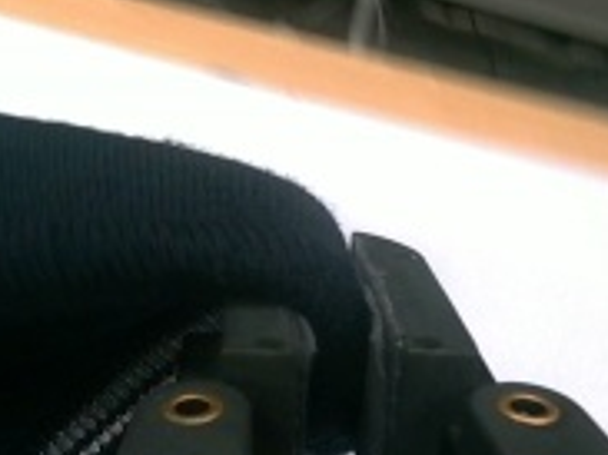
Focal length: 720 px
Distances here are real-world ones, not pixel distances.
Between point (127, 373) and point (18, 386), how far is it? 2.1 cm
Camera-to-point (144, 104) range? 34.2 cm
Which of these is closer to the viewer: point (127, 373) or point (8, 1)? point (127, 373)
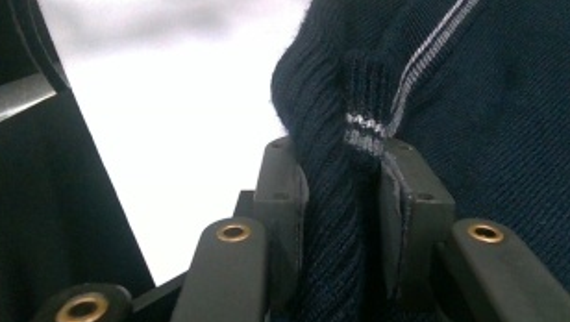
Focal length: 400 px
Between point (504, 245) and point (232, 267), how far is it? 4.6 cm
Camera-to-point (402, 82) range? 13.3 cm
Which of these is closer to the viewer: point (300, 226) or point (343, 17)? point (300, 226)
